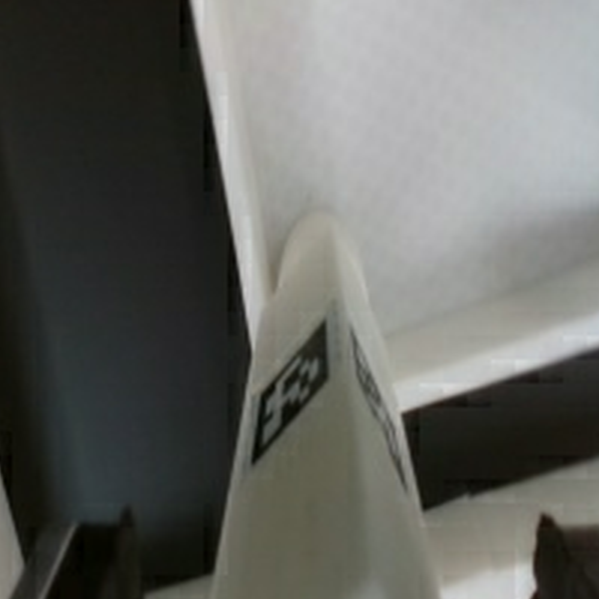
Find the distance between the point at [399, 139] and the camera. Use centimetres. 18.4 cm
So how far away from us is the point at [390, 220] in this picture in centimetres? 19.0 cm
Tell me how far into the scene the point at [85, 106] sits, measured from the camera. Use centimetres. 18.5 cm
Estimate how far from the lens the point at [450, 540] is. Use centimetres. 19.6 cm
